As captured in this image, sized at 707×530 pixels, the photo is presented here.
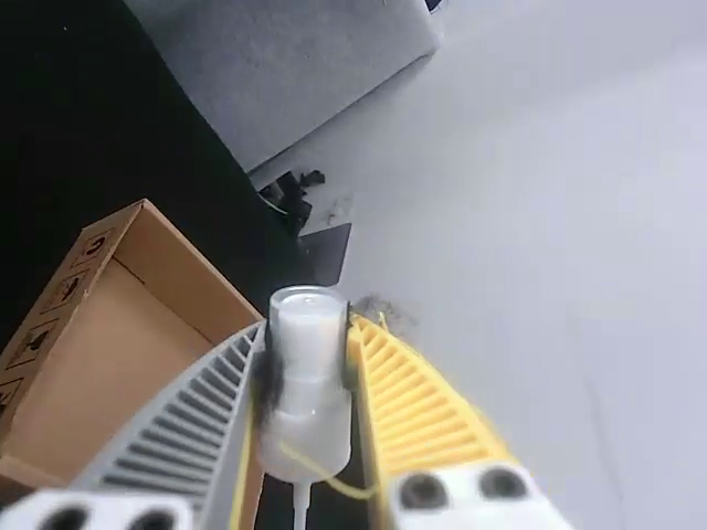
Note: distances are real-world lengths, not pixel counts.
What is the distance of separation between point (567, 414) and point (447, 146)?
975 millimetres

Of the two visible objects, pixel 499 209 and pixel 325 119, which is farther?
pixel 499 209

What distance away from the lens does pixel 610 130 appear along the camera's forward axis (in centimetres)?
116.3

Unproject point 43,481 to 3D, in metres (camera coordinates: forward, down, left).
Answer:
(0.197, 0.089, 0.117)

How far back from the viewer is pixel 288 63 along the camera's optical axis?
54.3cm

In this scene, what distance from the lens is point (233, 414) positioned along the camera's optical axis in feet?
0.32

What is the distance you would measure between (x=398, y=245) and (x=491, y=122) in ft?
1.59

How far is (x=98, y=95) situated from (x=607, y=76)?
1.33 m

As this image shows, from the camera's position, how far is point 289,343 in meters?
0.13

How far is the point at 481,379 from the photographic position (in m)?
0.95

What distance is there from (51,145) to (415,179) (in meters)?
1.33

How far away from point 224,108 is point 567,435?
69.1cm

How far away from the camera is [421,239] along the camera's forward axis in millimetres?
1357

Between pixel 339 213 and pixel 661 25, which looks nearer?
pixel 661 25

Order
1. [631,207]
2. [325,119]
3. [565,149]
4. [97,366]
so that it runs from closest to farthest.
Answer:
[97,366] < [325,119] < [631,207] < [565,149]

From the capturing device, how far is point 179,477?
8.1cm

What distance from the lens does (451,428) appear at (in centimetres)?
9.3

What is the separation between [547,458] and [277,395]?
786mm

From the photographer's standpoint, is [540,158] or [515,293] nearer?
[515,293]

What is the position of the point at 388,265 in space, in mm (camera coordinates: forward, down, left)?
(1369, 23, -129)

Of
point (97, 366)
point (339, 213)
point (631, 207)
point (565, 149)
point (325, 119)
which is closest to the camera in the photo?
point (97, 366)

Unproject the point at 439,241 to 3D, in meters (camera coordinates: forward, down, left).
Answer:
(1.305, -0.041, -0.255)

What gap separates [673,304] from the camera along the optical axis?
2.648 ft
